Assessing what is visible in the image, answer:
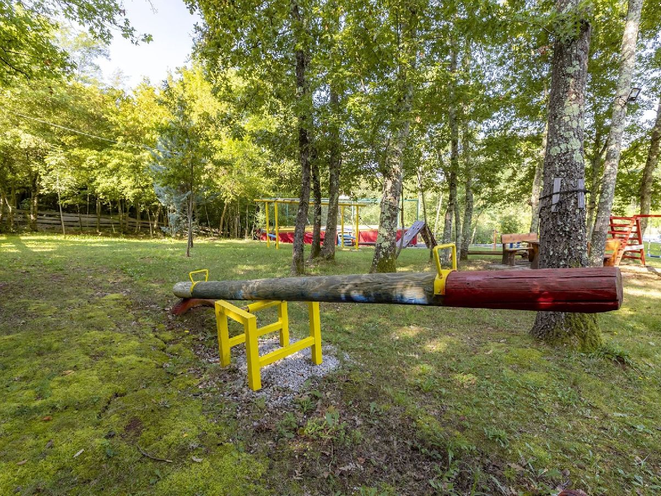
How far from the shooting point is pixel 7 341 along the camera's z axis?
379 centimetres

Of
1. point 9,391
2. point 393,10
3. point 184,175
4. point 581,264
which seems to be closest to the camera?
point 9,391

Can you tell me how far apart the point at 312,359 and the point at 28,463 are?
255 centimetres

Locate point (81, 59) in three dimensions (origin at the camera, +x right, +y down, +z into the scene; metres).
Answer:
(-17.54, -13.28, 19.87)

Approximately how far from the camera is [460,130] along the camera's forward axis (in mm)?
12146

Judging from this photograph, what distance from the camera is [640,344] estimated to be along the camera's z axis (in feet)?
13.8

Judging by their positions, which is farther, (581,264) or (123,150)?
(123,150)

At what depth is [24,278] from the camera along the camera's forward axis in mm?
6645

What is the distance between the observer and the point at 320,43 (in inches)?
285

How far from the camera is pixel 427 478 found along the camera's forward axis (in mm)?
2050

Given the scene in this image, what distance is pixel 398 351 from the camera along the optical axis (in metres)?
4.11

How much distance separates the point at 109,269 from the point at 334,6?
925 centimetres

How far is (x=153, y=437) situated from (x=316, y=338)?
1.85 meters

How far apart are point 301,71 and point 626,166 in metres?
16.5

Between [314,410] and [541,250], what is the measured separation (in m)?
3.71

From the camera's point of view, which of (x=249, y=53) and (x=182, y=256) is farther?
(x=182, y=256)

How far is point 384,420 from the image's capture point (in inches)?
103

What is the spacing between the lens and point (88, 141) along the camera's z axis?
1954 centimetres

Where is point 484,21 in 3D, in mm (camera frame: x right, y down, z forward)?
(2295, -3381, 4203)

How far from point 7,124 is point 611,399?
2402cm

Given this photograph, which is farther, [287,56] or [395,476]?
[287,56]

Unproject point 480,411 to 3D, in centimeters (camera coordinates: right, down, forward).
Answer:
(145, 159, 274)

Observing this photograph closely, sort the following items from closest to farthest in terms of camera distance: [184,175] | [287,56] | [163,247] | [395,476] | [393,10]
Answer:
1. [395,476]
2. [393,10]
3. [287,56]
4. [184,175]
5. [163,247]
